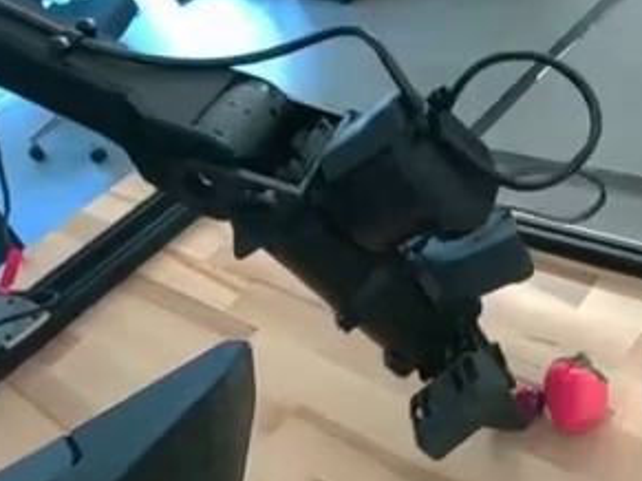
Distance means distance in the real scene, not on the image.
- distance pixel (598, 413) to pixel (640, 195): 1.74 m
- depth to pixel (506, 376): 0.39 m
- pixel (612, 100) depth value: 2.44 m
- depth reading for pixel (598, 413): 0.47 m
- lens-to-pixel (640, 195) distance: 2.02 m
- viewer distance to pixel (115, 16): 3.23 m
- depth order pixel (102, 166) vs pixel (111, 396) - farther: pixel (102, 166)
